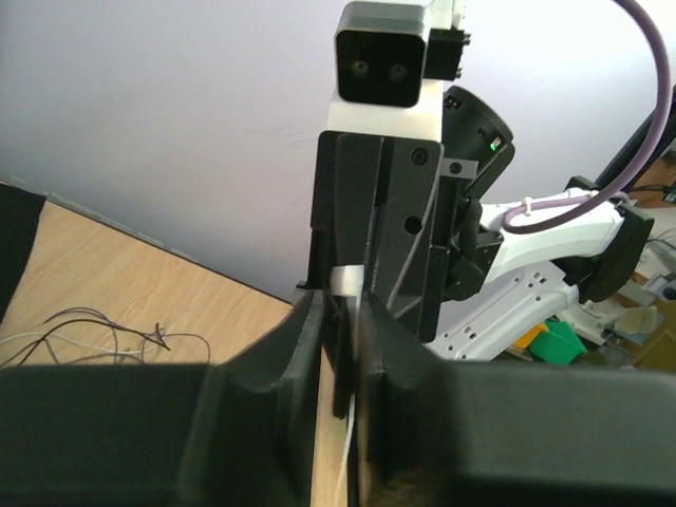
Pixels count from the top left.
depth at point <135, 308> (centimetres): 57
point <326, 81> camera range (centimetres): 65
point <219, 397> range from camera (centimetres): 4
point <243, 296> distance from viewpoint (centimetres): 71
point <117, 34> distance from viewpoint (centimetres): 62
measured depth of point <213, 113> (centimetres): 67
depth of point <134, 101> (centimetres): 66
